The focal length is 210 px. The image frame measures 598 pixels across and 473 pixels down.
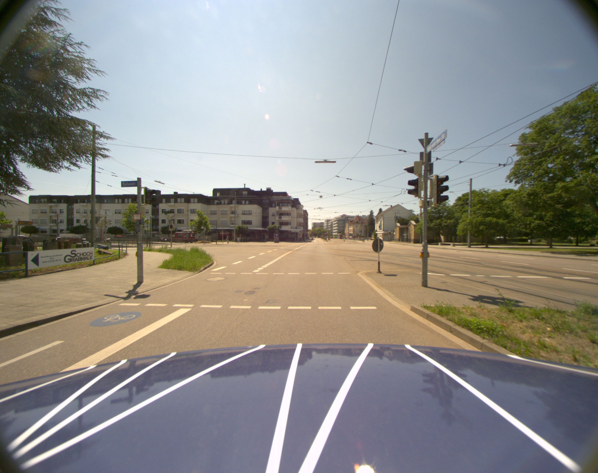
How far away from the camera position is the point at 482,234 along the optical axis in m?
29.6

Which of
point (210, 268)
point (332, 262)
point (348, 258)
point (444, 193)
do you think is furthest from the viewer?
point (348, 258)

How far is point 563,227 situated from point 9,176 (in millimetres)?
55416

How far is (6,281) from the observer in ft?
21.3

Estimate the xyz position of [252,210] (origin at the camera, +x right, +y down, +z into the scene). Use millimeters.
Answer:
(-13128, -7749, 57895)

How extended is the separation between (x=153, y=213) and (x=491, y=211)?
235 ft

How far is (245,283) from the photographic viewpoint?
780 cm

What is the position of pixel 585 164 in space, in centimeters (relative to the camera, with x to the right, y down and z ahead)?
(2245, -585, 1653)

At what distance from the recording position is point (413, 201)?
6.13 meters

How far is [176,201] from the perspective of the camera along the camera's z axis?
57395 millimetres

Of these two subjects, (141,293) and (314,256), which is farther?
(314,256)

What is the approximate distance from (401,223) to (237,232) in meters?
45.6

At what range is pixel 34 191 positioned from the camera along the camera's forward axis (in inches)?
522

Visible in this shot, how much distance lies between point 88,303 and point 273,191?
61.6 m

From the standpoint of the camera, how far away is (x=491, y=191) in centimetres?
3082

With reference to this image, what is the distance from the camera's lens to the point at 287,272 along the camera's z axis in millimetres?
10065

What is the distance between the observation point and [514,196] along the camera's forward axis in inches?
796

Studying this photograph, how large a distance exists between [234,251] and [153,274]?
45.1 feet

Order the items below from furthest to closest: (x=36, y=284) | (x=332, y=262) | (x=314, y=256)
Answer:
(x=314, y=256) > (x=332, y=262) > (x=36, y=284)

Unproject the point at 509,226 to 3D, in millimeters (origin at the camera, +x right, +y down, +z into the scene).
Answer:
(27129, -1538, 27276)

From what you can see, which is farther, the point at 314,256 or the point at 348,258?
the point at 314,256

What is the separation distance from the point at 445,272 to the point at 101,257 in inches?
758

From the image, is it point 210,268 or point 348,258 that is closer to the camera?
point 210,268
